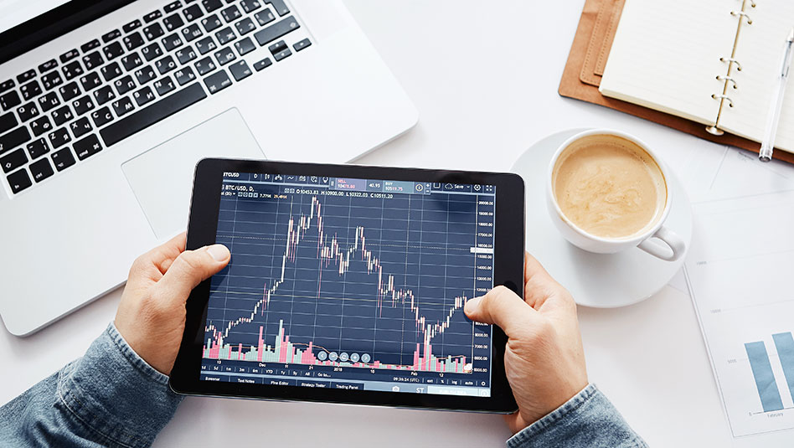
The camera's distance to the laptop key at column 152, row 114 comes out to 0.643 m.
From the viewpoint of this photo, the white coffee cup at column 600, row 244 is 0.581 m away.
The direct distance between the white coffee cup at column 600, row 244 and the tablet at column 351, row 285 works out to 0.186 m.
In this image, the depth of the tablet at column 351, row 285 is roughly 0.573 m.
The front-to-back separation from the spot at column 497, row 375 back to the spot at column 644, row 101 is 0.101 m.
